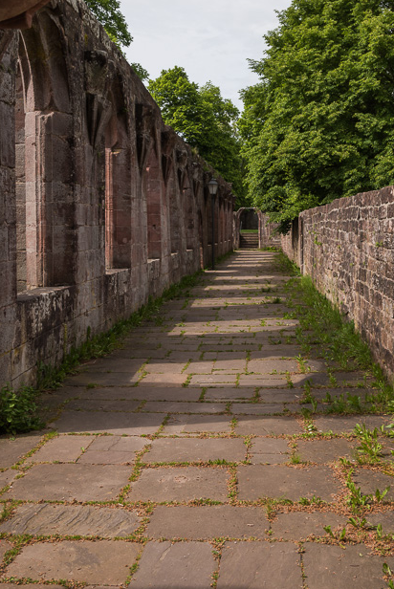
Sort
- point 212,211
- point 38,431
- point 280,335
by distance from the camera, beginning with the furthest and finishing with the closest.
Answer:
point 212,211 > point 280,335 > point 38,431

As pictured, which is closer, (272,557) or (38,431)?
(272,557)

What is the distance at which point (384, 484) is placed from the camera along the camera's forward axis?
3.82m

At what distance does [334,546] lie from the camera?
318cm

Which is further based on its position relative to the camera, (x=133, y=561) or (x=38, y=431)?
(x=38, y=431)

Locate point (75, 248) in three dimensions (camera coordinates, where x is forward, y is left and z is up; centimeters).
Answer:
(727, 140, 54)

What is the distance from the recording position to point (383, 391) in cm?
548

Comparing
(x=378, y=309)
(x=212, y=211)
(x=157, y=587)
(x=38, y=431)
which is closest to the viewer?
(x=157, y=587)

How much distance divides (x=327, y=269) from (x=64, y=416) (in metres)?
6.68

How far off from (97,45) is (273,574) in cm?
695

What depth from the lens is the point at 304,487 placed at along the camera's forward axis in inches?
151

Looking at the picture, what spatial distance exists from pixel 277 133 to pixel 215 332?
837 cm

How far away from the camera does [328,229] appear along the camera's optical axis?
1077cm

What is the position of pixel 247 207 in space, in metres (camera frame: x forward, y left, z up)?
(46.21, -3.76, 6.56)

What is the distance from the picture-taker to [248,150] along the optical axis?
1833 cm

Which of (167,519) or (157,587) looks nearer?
(157,587)

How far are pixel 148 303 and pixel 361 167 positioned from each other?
6045 millimetres

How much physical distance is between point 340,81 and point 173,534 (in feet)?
42.1

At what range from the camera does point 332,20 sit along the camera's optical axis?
14.4 m

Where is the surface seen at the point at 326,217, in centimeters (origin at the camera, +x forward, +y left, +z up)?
(1110, -234, 139)

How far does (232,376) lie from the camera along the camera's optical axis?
670 cm

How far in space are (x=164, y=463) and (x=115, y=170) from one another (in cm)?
690

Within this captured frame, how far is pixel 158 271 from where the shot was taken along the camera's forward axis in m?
13.1
